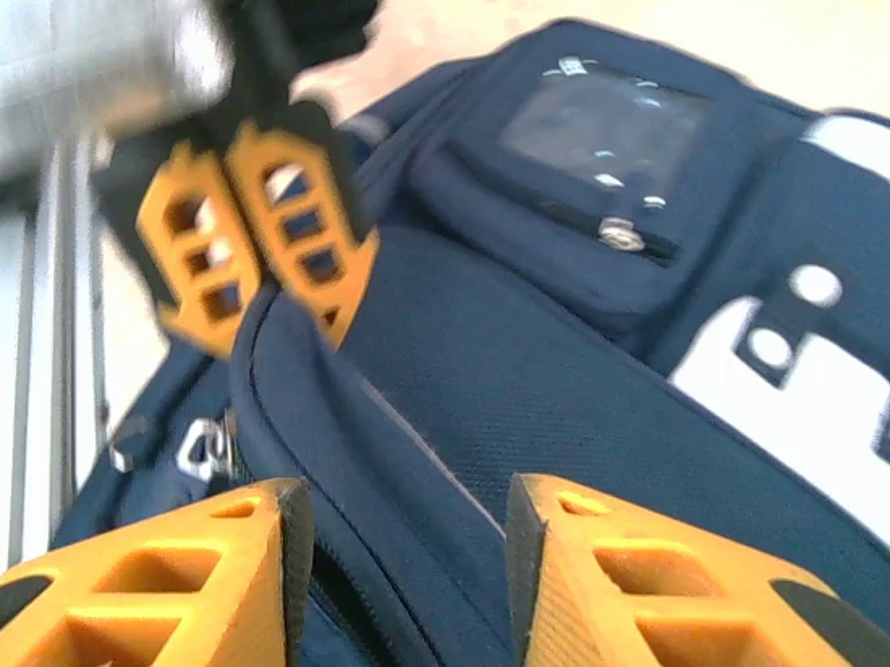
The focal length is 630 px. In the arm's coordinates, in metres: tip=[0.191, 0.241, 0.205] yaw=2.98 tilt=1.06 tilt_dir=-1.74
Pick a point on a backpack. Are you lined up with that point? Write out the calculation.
Backpack: at (539, 360)
Where the gripper would land if it went straight down: (413, 612)
Gap right in the image: about 0.046 m
Gap up in the image: about 0.080 m
Image right, in the arm's axes = (cos(yaw), sin(yaw)) = (cos(2.98), sin(2.98)) = (-0.987, 0.161)
Image up, in the arm's axes = (-sin(yaw), cos(yaw)) = (-0.161, -0.987)
Move = gap right * image right + gap up * image up = 0.046 * (-0.987, 0.161) + 0.080 * (-0.161, -0.987) = (-0.058, -0.072) m
New position = tip + move = (0.191, 0.241) + (-0.058, -0.072) = (0.133, 0.169) m
Distance to move = sqrt((-0.058)^2 + (-0.072)^2) = 0.092 m
Lined up (within 0.02 m)? 0.092 >= 0.02, so no
